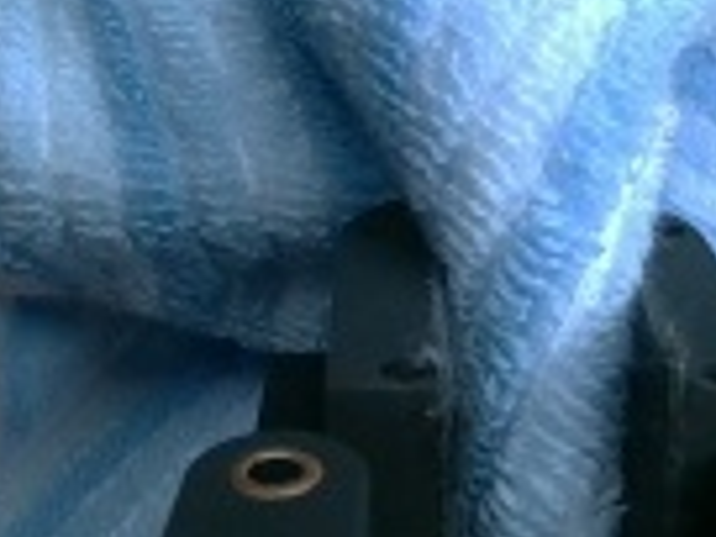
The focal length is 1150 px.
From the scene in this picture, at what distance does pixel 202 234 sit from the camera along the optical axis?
4.23 inches

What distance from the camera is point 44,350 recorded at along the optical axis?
137mm

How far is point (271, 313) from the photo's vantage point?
11.2 cm

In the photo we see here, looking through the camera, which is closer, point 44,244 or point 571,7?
point 571,7

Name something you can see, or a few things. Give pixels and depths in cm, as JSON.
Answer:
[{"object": "towel", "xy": [350, 39], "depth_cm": 9.4}]

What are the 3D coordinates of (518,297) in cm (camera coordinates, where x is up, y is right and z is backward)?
(-0.2, 1.2, -8.7)

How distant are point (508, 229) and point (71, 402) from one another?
0.066m

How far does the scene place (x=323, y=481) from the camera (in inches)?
2.77

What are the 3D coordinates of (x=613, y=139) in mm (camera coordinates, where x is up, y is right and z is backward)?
(10, 20, -88)

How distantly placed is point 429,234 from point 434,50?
0.015 meters

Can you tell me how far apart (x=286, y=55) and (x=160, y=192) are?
18 millimetres

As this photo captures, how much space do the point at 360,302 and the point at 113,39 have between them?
0.042m

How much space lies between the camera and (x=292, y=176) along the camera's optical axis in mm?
103

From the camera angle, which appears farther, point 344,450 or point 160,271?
point 160,271

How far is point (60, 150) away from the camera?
0.365 ft

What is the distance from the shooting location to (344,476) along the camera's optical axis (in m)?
0.071

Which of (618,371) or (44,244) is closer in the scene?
(618,371)

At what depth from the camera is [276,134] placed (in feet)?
0.340
